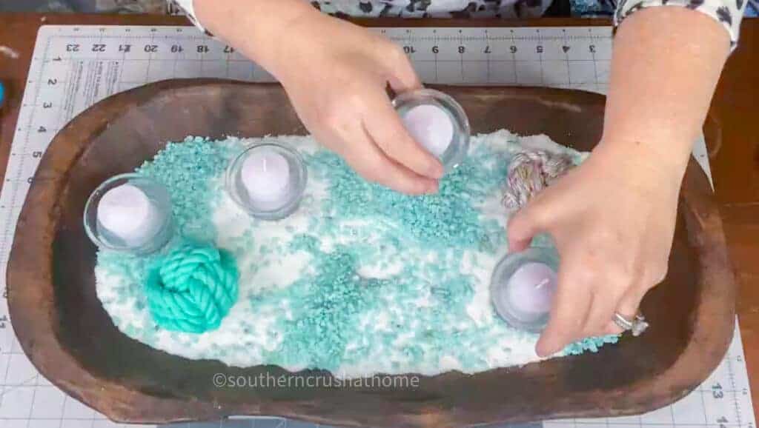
camera to the teal rope knot ball distance pls
1) 49.3 cm
2) 85.2 cm
Answer: 2
Quick one: depth of the glass votive candle holder at [129, 215]?
1) 209.3 cm
2) 87.4 cm
3) 135.3 cm
Answer: 2
To grasp the glass votive candle holder at [129, 215], what opening width is needed?
1) 7.1 cm
2) 5.0 cm
Answer: 1
Width of the white candle at [128, 215] please.
1) 4.1 cm
2) 7.2 cm
Answer: 1
how wide would u say the teal rope knot ball is
1) 14.2 cm
2) 7.9 cm
Answer: 2
Tell me the distance from the viewpoint to the white candle at [128, 215].
1) 150.0 cm
2) 87.4 cm
Answer: 2
